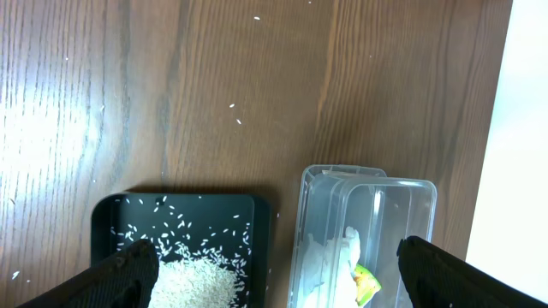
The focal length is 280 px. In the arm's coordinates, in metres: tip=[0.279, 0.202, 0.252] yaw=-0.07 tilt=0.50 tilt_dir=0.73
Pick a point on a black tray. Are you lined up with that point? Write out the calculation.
Black tray: at (208, 210)
Going straight down, the gripper lands at: (198, 159)
Gap right in the image ≈ 0.010 m
Gap up in the image ≈ -0.063 m
Image right, in the arm's axes = (cos(yaw), sin(yaw)) = (cos(-0.07), sin(-0.07)) = (0.998, -0.070)
Image up, in the arm's axes = (-sin(yaw), cos(yaw)) = (0.070, 0.998)
Move = gap right · image right + gap up · image up = 0.010 · (0.998, -0.070) + (-0.063) · (0.070, 0.998) = (0.006, -0.064) m
Target = tip + move = (0.279, 0.202) + (0.006, -0.064) = (0.285, 0.138) m
Distance to move = √(0.006² + (-0.064)²) = 0.064 m
Lined up (within 0.02 m)? 0.064 ≥ 0.02, so no
